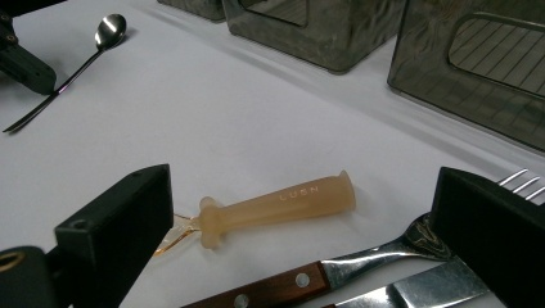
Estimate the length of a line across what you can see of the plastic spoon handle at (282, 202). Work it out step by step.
Real size ≈ 8.1 cm
Edge pixels: (196, 227), (351, 183)
Size in pixels = sqrt((351 - 196)^2 + (227 - 183)^2) = 161 px
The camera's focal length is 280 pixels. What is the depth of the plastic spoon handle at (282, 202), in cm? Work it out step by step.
Distance = focal length * real size / size in pixels = 280 * 8.1 / 161 = 14.1 cm
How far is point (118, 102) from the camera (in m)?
0.240
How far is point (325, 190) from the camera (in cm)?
13.8
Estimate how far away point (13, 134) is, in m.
0.227
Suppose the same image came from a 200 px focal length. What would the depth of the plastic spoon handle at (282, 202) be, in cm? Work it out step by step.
Distance = focal length * real size / size in pixels = 200 * 8.1 / 161 = 10.1 cm
